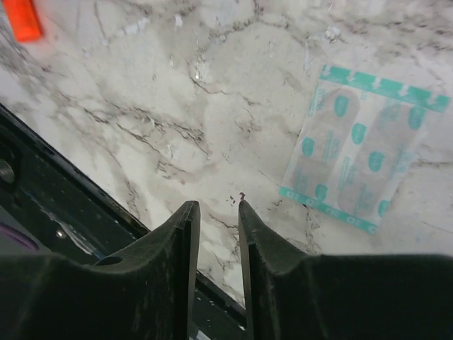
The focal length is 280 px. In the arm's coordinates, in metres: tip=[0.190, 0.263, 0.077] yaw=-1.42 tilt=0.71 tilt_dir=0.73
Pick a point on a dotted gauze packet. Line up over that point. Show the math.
Dotted gauze packet: pixel (367, 123)
Where the gripper would land: (256, 177)
Offset right in the picture ≈ 0.068 m
Offset up in the picture ≈ 0.040 m
Picture right, in the arm's axes = (cos(yaw), sin(yaw)) = (cos(-1.42), sin(-1.42)) = (0.150, -0.989)
Picture up, in the arm's axes = (-sin(yaw), cos(yaw)) = (0.989, 0.150)
Move = offset right × picture right + offset up × picture up = 0.068 × (0.150, -0.989) + 0.040 × (0.989, 0.150) = (0.050, -0.061) m
Goal = tip + move = (0.190, 0.263) + (0.050, -0.061) = (0.240, 0.202) m
Distance to move = √(0.050² + (-0.061)²) = 0.079 m
Lined up before the move (within 0.02 m)? 0.079 ≥ 0.02, so no
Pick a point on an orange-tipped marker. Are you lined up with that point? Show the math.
Orange-tipped marker: pixel (21, 13)
Where the gripper would land: (256, 177)
Offset right in the picture ≈ -0.202 m
Offset up in the picture ≈ 0.126 m
Picture right, in the arm's axes = (cos(yaw), sin(yaw)) = (cos(-1.42), sin(-1.42)) = (0.150, -0.989)
Picture up, in the arm's axes = (-sin(yaw), cos(yaw)) = (0.989, 0.150)
Move = offset right × picture right + offset up × picture up = -0.202 × (0.150, -0.989) + 0.126 × (0.989, 0.150) = (0.094, 0.219) m
Goal = tip + move = (0.190, 0.263) + (0.094, 0.219) = (0.284, 0.482) m
Distance to move = √(0.094² + 0.219²) = 0.238 m
Lined up (within 0.02 m)? 0.238 ≥ 0.02, so no
